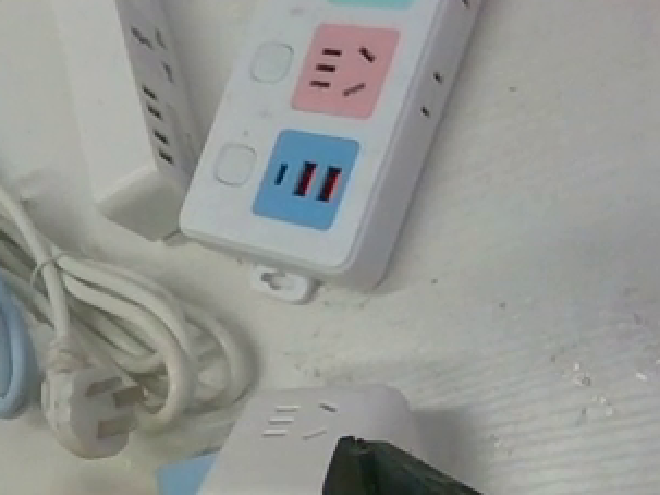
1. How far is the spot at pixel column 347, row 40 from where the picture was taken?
It's roughly 36.5 cm from the lens.
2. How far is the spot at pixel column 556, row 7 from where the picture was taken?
It's roughly 37.0 cm from the lens.
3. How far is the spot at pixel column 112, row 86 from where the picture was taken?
It's roughly 38.4 cm from the lens.
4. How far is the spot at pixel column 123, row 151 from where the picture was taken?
It's roughly 37.3 cm from the lens.
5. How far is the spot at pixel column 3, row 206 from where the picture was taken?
It's roughly 42.9 cm from the lens.
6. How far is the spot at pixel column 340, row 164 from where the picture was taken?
It's roughly 35.2 cm from the lens.
